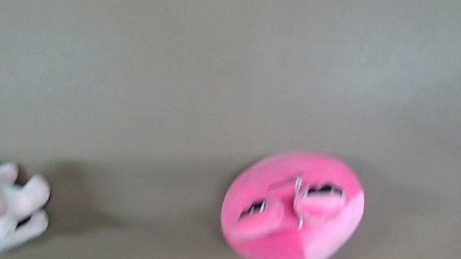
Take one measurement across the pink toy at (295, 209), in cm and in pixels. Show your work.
True span: about 16.9 cm
Opposite edges: (230, 188), (354, 229)
Span in pixels = sqrt((354 - 230)^2 + (229 - 188)^2) = 131 px
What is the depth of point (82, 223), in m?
0.632
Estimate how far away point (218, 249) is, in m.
0.627
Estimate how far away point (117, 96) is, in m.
0.592
